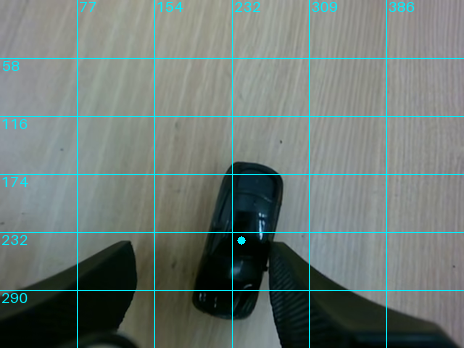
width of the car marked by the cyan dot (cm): 2.6
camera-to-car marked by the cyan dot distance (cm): 11.4
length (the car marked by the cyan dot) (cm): 6.5
